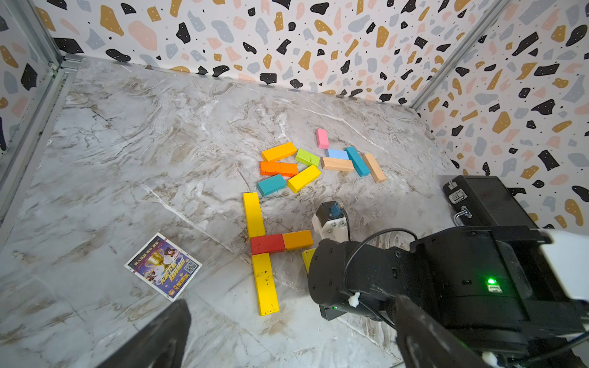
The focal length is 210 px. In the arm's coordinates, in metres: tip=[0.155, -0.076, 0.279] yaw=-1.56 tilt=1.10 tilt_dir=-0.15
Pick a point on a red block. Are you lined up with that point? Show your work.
Red block: pixel (268, 243)
Where the gripper would land if lowered straight down: (235, 332)
Gap right in the picture ≈ 0.039 m
Gap up in the picture ≈ 0.129 m
Picture right, in the arm's axes = (cos(yaw), sin(yaw)) = (cos(-1.56), sin(-1.56)) = (0.011, -1.000)
Picture up, in the arm's axes = (-sin(yaw), cos(yaw)) = (1.000, 0.011)
Move = gap right × picture right + gap up × picture up = 0.039 × (0.011, -1.000) + 0.129 × (1.000, 0.011) = (0.129, -0.038) m
Goal = tip + move = (0.155, -0.076) + (0.129, -0.038) = (0.284, -0.114) m
Length of the move = √(0.129² + (-0.038)²) = 0.134 m
Lined up (within 0.02 m)? 0.134 ≥ 0.02, so no
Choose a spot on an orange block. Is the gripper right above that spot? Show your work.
Orange block: pixel (271, 167)
Where the gripper would land if lowered straight down: (235, 332)
Gap right in the picture ≈ 0.034 m
Gap up in the picture ≈ 0.295 m
Picture right, in the arm's axes = (cos(yaw), sin(yaw)) = (cos(-1.56), sin(-1.56)) = (0.011, -1.000)
Picture up, in the arm's axes = (-sin(yaw), cos(yaw)) = (1.000, 0.011)
Move = gap right × picture right + gap up × picture up = 0.034 × (0.011, -1.000) + 0.295 × (1.000, 0.011) = (0.295, -0.031) m
Goal = tip + move = (0.155, -0.076) + (0.295, -0.031) = (0.450, -0.107) m
Length of the move = √(0.295² + (-0.031)²) = 0.297 m
Lined up (within 0.02 m)? 0.297 ≥ 0.02, so no
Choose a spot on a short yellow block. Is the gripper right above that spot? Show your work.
Short yellow block: pixel (309, 174)
Where the gripper would land if lowered straight down: (235, 332)
Gap right in the picture ≈ 0.127 m
Gap up in the picture ≈ 0.298 m
Picture right, in the arm's axes = (cos(yaw), sin(yaw)) = (cos(-1.56), sin(-1.56)) = (0.011, -1.000)
Picture up, in the arm's axes = (-sin(yaw), cos(yaw)) = (1.000, 0.011)
Move = gap right × picture right + gap up × picture up = 0.127 × (0.011, -1.000) + 0.298 × (1.000, 0.011) = (0.299, -0.124) m
Goal = tip + move = (0.155, -0.076) + (0.299, -0.124) = (0.454, -0.200) m
Length of the move = √(0.299² + (-0.124)²) = 0.324 m
Lined up (within 0.02 m)? 0.324 ≥ 0.02, so no
